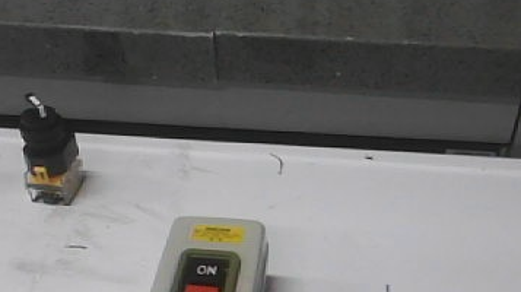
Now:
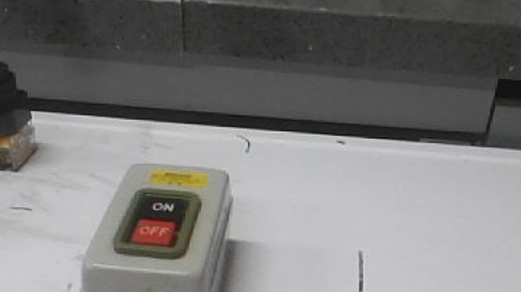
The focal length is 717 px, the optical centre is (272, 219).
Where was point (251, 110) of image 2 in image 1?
[283, 126]
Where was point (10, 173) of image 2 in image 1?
[63, 206]
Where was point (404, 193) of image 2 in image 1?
[430, 216]
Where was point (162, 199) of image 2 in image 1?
[205, 260]
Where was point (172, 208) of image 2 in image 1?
[215, 270]
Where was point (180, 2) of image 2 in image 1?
[212, 36]
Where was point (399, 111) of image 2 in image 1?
[425, 125]
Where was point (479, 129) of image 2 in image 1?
[503, 140]
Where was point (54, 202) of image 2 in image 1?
[105, 238]
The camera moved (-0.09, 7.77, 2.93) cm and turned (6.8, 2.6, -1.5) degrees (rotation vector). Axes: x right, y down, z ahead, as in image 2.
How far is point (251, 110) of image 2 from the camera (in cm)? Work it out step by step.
In image 1: (283, 126)
Lens distortion: small
Corrected for the turn = (283, 126) rotated by (-6.8, -2.6, 1.5) degrees = (252, 211)
Disparity in y = 211 − 110 = 101 px
Pixels from centre = 211 − 219 = -8 px
Depth = (focal length × move down − pixels from centre × move ahead) ÷ disparity = (717 × 7.77 − (-8) × 2.93) ÷ 101 = (5571.09 − (-23.44)) ÷ 101 = 5594.53 ÷ 101 = 55.4 cm
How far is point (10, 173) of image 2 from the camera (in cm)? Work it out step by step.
In image 1: (63, 206)
Lens distortion: small
Corrected for the turn = (63, 206) rotated by (-6.8, -2.6, 1.5) degrees = (25, 286)
Disparity in y = 286 − 173 = 113 px
Pixels from centre = 286 − 219 = 67 px
Depth = (focal length × move down − pixels from centre × move ahead) ÷ disparity = (717 × 7.77 − 67 × 2.93) ÷ 113 = (5571.09 − 196.31) ÷ 113 = 5374.78 ÷ 113 = 47.6 cm
